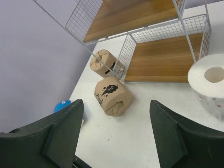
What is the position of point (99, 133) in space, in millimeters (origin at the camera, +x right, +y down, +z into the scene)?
(-50, 192, 592)

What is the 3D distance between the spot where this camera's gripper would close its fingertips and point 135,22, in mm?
249

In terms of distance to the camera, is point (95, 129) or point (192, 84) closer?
point (192, 84)

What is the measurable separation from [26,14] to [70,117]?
76.8cm

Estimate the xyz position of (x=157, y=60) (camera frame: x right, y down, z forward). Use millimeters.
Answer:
(170, -87, 562)

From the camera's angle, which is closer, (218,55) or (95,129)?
(218,55)

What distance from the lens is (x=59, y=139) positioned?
3.53 inches

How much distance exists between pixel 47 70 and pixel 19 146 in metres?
0.796

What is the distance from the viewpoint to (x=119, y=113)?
55.0cm

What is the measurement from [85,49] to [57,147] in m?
0.893

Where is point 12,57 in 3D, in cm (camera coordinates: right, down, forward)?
(-43.1, -11.3, 67.4)

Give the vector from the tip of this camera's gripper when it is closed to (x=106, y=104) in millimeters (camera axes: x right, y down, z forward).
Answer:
(-20, 51, 355)

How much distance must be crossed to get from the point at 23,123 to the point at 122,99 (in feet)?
1.706

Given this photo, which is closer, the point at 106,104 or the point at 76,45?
the point at 106,104

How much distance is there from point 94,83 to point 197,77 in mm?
508

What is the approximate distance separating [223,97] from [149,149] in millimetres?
251

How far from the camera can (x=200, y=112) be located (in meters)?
0.400

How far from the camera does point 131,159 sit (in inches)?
18.27

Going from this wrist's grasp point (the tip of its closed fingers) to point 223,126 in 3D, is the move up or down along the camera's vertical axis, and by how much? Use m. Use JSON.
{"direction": "down", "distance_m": 0.087}

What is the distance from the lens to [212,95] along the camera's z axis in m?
0.298

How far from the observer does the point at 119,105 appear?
1.744 ft

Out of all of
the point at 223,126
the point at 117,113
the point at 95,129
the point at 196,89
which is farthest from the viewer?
the point at 95,129

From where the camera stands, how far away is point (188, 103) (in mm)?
433

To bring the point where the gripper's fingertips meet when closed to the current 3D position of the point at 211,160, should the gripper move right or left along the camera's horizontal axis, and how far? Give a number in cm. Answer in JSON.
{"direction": "right", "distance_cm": 3.3}

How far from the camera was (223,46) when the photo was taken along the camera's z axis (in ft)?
1.453

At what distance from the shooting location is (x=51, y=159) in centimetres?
7.9

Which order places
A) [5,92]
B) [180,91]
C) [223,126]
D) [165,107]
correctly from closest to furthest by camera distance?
[165,107] → [223,126] → [180,91] → [5,92]
